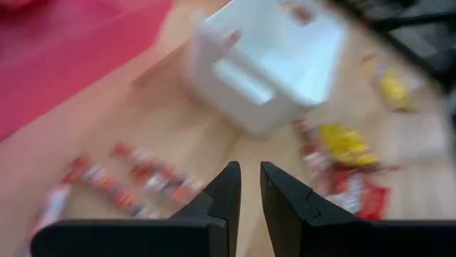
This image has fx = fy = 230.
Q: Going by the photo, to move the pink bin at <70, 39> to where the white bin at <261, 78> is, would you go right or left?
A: Right
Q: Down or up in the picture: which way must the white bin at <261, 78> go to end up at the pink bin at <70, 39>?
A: Up
